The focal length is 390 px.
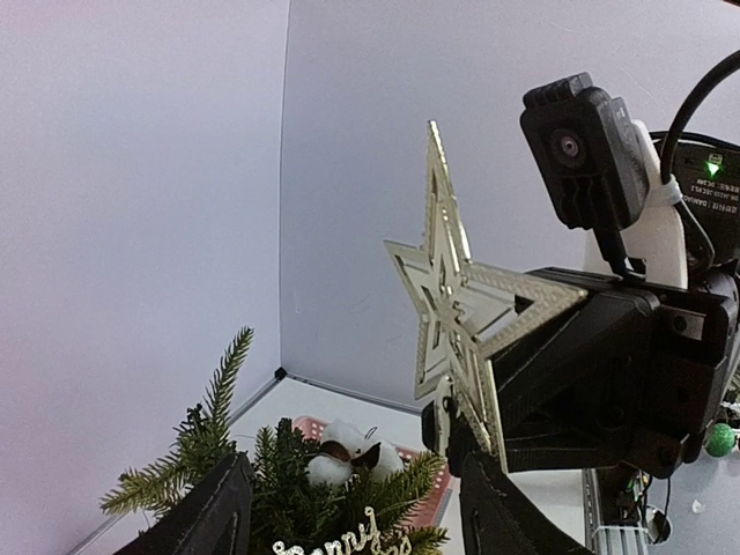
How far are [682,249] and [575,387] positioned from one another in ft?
0.224

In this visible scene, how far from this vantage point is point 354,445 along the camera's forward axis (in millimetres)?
269

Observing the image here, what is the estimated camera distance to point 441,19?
62.4cm

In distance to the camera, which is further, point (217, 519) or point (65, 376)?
point (65, 376)

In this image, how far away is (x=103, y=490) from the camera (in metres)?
0.466

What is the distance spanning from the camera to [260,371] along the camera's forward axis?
89.3 centimetres

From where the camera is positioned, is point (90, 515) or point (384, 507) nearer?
point (384, 507)

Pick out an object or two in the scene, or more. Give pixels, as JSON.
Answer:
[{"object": "gold script sign", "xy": [335, 546]}]

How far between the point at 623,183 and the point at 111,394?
63.2cm

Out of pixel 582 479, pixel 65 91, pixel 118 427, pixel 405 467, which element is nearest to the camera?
pixel 405 467

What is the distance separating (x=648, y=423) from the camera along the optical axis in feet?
0.367

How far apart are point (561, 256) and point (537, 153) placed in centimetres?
63.2

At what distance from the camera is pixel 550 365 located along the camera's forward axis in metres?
0.109

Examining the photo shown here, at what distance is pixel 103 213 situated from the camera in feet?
1.456

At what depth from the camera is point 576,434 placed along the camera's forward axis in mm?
121

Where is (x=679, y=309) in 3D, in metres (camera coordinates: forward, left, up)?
(0.109, -0.115, -0.014)

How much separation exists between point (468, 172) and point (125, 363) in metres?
0.668

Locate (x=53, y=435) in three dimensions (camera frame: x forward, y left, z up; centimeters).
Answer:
(38.9, 41.3, -22.1)
